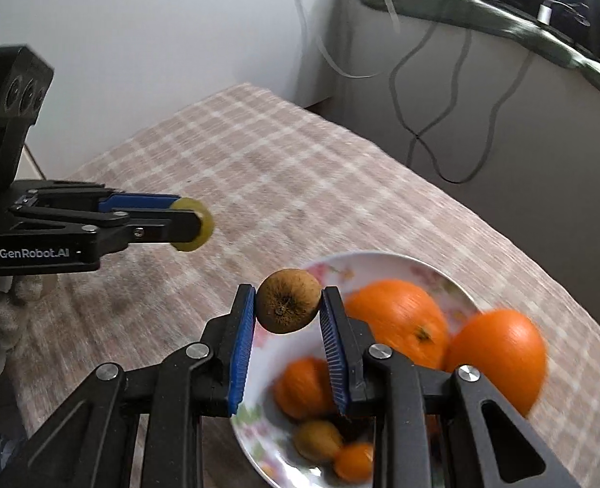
is the point at [467, 233] more distant from the lens than the point at [521, 301]
A) Yes
B) No

A) Yes

Tell me how far it is between the point at [521, 301] and the point at [489, 260].
A) 10.3 cm
B) 5.4 cm

B) 5.4 cm

How far back from the lens is the point at [58, 68]?
A) 10.3 cm
B) 22.2 cm

B) 22.2 cm

Is the point at [413, 276] more than 10 cm from where the picture was taken?
A) No
B) Yes

B) Yes

